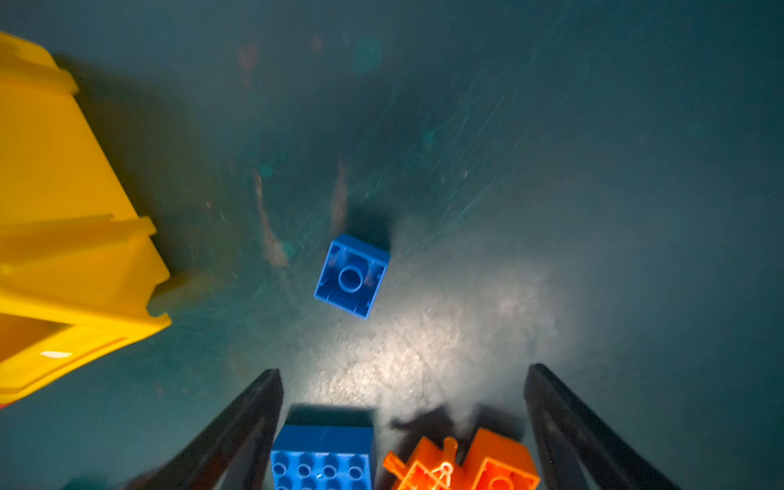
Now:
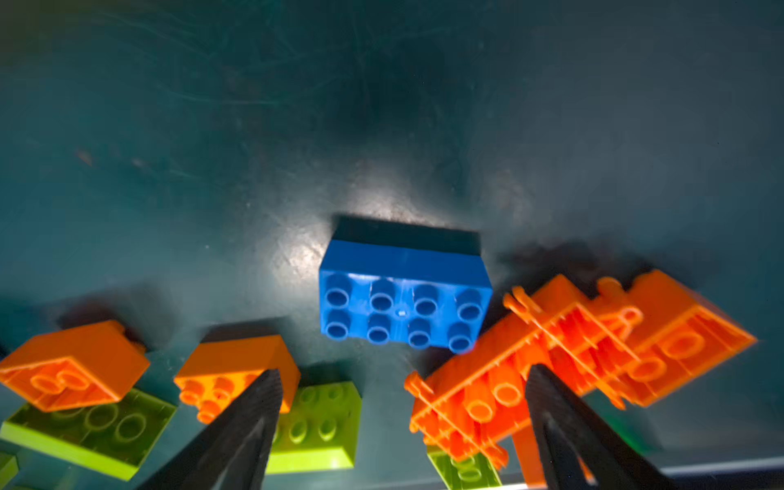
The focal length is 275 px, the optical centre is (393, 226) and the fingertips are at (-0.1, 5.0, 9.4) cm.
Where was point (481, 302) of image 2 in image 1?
[363, 464]
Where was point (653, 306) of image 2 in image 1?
[474, 458]
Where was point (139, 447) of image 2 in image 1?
out of view
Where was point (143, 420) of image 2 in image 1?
out of view
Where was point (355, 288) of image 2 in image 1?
[291, 461]
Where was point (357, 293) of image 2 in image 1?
[292, 464]
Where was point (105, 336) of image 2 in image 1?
out of view
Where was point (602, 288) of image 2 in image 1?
[444, 446]
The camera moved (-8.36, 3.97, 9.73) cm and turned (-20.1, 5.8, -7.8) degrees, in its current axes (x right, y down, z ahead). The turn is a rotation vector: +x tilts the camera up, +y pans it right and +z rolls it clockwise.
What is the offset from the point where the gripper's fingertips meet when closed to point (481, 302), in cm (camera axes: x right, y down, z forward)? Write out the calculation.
Match in image 1: (363, 464)
Lens distortion: small
Without the rotation = (363, 464) rotated by (20.1, -5.8, 7.8) degrees = (322, 327)
Parallax in x = 322 - 481 = -159 px
Pixels from centre = 322 - 393 = -71 px
Depth = (focal length * move right - pixels from centre * move ahead) / parallax = (275 * (-8.36) - (-71) * 9.73) / (-159) = (-2299 - (-690.83)) / (-159) = -1608.17 / (-159) = 10.1 cm
Right of the camera: about 3.2 cm
Down from the camera: about 2.6 cm
Offset = (right, down, depth) - fingertips = (3.2, 2.6, 10.1) - (-0.1, 5.0, 9.4) = (3.3, -2.4, 0.7) cm
Between the fingers? no
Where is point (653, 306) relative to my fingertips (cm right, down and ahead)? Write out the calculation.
Match in image 1: (474, 458)
Lens distortion: small
Without the rotation = (474, 458) rotated by (20.1, -5.8, 7.8) degrees = (412, 329)
Parallax in x = 412 - 653 = -241 px
Pixels from centre = 412 - 393 = 19 px
Depth = (focal length * move right - pixels from centre * move ahead) / parallax = (275 * (-8.36) - 19 * 9.73) / (-241) = (-2299 - 184.87) / (-241) = -2483.87 / (-241) = 10.3 cm
Right of the camera: about 9.7 cm
Down from the camera: about 2.8 cm
Offset = (right, down, depth) - fingertips = (9.7, 2.8, 10.3) - (-0.1, 5.0, 9.4) = (9.8, -2.2, 0.9) cm
Between the fingers? no
